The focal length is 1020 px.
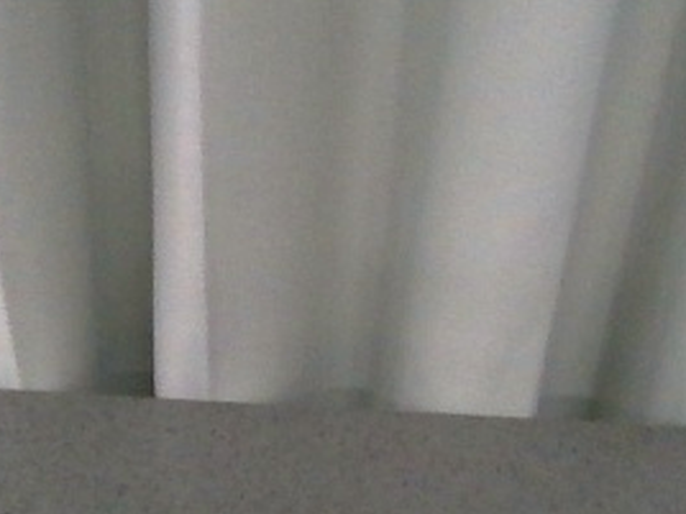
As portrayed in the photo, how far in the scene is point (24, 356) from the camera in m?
0.598

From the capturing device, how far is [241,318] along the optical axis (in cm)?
59.9

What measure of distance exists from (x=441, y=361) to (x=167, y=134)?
22.1 cm

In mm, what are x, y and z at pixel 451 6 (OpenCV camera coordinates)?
(53, -125, 529)

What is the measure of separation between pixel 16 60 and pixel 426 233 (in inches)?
9.54

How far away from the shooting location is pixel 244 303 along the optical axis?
594 millimetres

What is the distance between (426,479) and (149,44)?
285mm

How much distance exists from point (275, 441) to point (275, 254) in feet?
0.371

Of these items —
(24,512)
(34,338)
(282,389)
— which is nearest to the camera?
(24,512)

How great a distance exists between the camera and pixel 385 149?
573 millimetres

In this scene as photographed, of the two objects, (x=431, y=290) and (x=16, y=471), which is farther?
(x=431, y=290)

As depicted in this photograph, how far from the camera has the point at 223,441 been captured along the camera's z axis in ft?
1.963

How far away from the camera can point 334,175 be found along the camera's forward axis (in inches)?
22.56

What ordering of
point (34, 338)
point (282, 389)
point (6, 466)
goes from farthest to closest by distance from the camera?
point (282, 389) > point (34, 338) > point (6, 466)

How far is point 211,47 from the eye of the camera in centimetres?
51.0

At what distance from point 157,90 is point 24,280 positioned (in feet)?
0.445

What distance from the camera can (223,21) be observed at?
19.90 inches

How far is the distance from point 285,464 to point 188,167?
0.179m

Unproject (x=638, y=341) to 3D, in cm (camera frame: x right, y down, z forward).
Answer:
(18.4, 5.4, 65.6)

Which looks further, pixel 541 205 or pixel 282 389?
pixel 282 389

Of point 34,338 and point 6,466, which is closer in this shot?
point 6,466

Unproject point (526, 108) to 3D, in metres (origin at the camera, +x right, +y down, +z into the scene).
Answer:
(0.093, -0.076, 0.545)

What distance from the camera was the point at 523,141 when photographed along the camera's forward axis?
554 millimetres
